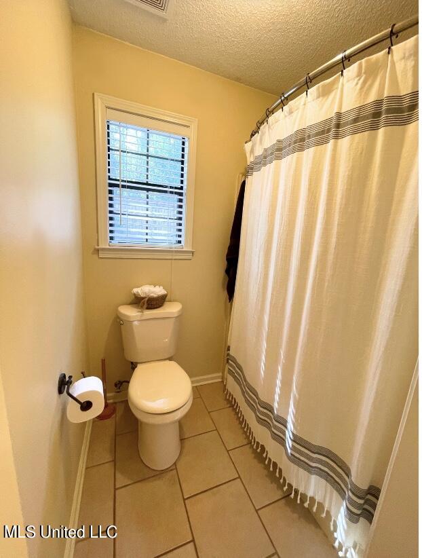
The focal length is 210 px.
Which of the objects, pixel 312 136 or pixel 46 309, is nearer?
pixel 46 309

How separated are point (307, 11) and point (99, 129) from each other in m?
1.29

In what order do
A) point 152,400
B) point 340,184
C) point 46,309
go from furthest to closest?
point 152,400, point 340,184, point 46,309

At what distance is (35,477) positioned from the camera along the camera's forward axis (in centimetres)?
55

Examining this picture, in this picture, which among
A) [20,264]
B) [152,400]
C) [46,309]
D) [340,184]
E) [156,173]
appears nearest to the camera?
[20,264]

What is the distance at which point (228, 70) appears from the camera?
1.47m

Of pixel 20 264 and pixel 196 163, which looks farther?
pixel 196 163

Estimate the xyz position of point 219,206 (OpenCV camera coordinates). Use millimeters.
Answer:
(69, -592, 1729)

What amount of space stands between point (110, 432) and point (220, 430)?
770 mm

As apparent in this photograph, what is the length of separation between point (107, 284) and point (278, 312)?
120 cm

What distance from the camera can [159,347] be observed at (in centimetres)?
153

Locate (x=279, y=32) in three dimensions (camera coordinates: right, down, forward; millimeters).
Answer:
(383, -1371, 1174)

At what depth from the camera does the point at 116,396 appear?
5.65ft

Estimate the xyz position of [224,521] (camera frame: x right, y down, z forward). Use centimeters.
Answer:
(6, 118, 103)

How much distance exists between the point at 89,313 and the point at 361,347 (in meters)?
1.65

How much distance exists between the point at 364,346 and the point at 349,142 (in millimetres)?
782

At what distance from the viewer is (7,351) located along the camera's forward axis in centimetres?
43

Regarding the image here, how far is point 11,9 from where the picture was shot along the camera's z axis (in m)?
0.47

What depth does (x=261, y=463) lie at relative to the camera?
132cm

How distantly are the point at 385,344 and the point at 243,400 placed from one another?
3.59 feet

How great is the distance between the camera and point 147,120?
4.69ft

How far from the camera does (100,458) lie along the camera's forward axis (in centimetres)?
128
